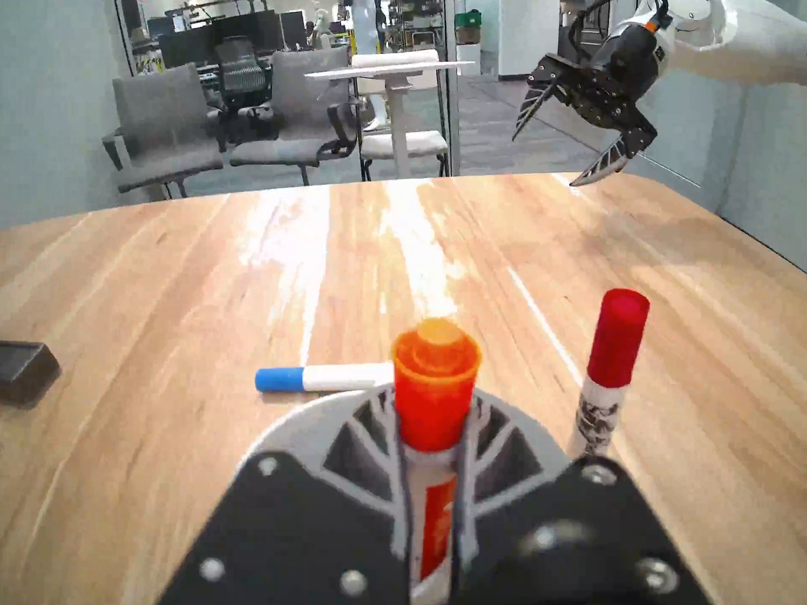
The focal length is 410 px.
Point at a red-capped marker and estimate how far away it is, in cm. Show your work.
Pixel: (619, 332)
Opposite edges: (587, 370), (630, 381)
Span in the image = √((630 − 587)² + (381 − 370)²) = 44 px
Physical span ≈ 1.6 cm
Distance = focal length × physical span ÷ span in the image = 410 × 1.6 ÷ 44 = 14.9 cm
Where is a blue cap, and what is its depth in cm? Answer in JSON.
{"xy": [287, 378], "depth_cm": 27.9}
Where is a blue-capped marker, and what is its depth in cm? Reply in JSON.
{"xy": [359, 375], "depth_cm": 27.9}
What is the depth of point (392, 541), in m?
0.064
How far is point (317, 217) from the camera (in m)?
0.547
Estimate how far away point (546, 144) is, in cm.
351.4
